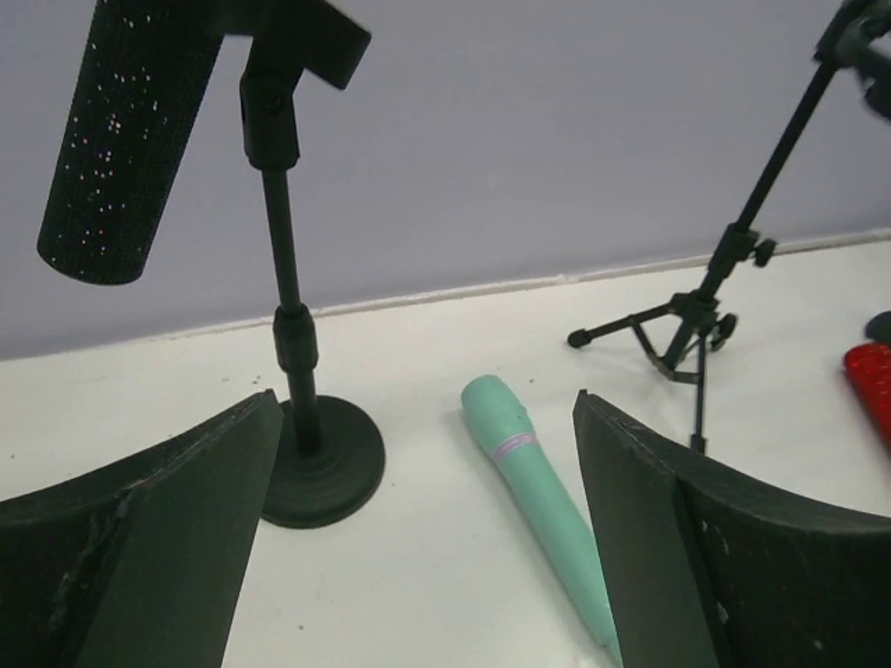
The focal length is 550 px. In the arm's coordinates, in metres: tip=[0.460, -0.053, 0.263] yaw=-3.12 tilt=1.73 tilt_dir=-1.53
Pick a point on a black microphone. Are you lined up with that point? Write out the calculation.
Black microphone: pixel (149, 59)
Going straight down, the gripper lands: below the picture
Error right in the picture ≈ -0.103 m
Error up in the picture ≈ 0.104 m
Picture right, in the arm's axes = (cos(yaw), sin(yaw)) = (cos(-3.12), sin(-3.12)) = (-1.000, -0.022)
Picture up, in the arm's axes = (-sin(yaw), cos(yaw)) = (0.022, -1.000)
Move = error right × picture right + error up × picture up = -0.103 × (-1.000, -0.022) + 0.104 × (0.022, -1.000) = (0.105, -0.102) m
Goal = tip + move = (0.460, -0.053) + (0.105, -0.102) = (0.565, -0.155) m
Length of the move = √(0.105² + (-0.102)²) = 0.146 m
Lined up (within 0.02 m)? 0.146 ≥ 0.02, so no
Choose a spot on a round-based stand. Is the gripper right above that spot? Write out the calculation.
Round-based stand: pixel (316, 490)
Going straight down, the gripper lands: below the picture
Error right in the picture ≈ -0.064 m
Error up in the picture ≈ 0.117 m
Picture right, in the arm's axes = (cos(yaw), sin(yaw)) = (cos(-3.12), sin(-3.12)) = (-1.000, -0.022)
Picture up, in the arm's axes = (-sin(yaw), cos(yaw)) = (0.022, -1.000)
Move = error right × picture right + error up × picture up = -0.064 × (-1.000, -0.022) + 0.117 × (0.022, -1.000) = (0.067, -0.116) m
Goal = tip + move = (0.460, -0.053) + (0.067, -0.116) = (0.527, -0.169) m
Length of the move = √(0.067² + (-0.116)²) = 0.134 m
Lined up (within 0.02 m)? 0.134 ≥ 0.02, so no
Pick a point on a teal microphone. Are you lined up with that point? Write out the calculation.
Teal microphone: pixel (496, 418)
Going straight down, the gripper lands: below the picture
Error right in the picture ≈ 0.061 m
Error up in the picture ≈ 0.169 m
Picture right, in the arm's axes = (cos(yaw), sin(yaw)) = (cos(-3.12), sin(-3.12)) = (-1.000, -0.022)
Picture up, in the arm's axes = (-sin(yaw), cos(yaw)) = (0.022, -1.000)
Move = error right × picture right + error up × picture up = 0.061 × (-1.000, -0.022) + 0.169 × (0.022, -1.000) = (-0.057, -0.170) m
Goal = tip + move = (0.460, -0.053) + (-0.057, -0.170) = (0.403, -0.223) m
Length of the move = √((-0.057)² + (-0.170)²) = 0.179 m
Lined up (within 0.02 m)? 0.179 ≥ 0.02, so no
